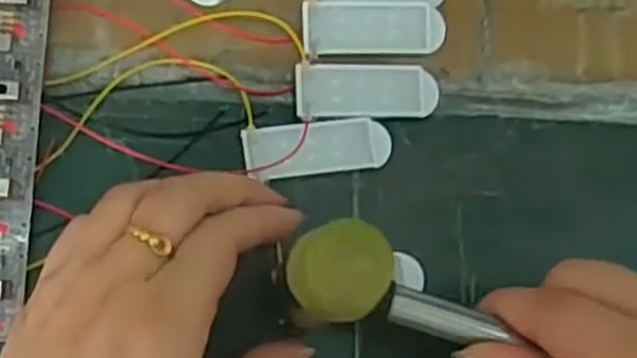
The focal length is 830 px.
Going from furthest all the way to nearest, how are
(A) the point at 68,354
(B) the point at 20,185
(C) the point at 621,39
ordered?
(C) the point at 621,39, (B) the point at 20,185, (A) the point at 68,354

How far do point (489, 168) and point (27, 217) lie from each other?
180 mm

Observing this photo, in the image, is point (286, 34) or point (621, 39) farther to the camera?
point (621, 39)

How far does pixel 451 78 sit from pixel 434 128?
0.022 meters

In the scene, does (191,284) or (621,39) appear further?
(621,39)

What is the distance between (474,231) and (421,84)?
0.203 ft

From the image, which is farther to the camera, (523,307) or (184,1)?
(184,1)

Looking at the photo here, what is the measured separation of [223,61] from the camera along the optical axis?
322 mm

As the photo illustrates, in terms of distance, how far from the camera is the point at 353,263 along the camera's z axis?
237mm

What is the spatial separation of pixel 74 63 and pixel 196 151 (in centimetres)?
5.6

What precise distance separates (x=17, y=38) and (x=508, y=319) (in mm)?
198

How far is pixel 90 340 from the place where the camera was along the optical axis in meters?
0.249

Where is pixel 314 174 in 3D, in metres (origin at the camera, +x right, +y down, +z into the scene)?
(-0.002, -0.001, 0.321)

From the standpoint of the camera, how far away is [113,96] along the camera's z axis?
313 millimetres

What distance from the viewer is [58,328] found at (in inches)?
10.12

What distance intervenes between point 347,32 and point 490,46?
0.203 ft

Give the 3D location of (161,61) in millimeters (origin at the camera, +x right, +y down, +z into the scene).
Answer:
(-60, -44, 315)

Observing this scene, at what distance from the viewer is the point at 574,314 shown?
260 mm

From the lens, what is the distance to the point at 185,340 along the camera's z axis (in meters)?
0.251

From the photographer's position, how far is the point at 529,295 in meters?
0.276

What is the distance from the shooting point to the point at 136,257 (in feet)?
0.863

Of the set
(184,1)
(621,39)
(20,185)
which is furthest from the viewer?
(621,39)

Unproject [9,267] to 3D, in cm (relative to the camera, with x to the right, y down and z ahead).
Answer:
(-11.0, 3.1, 28.7)
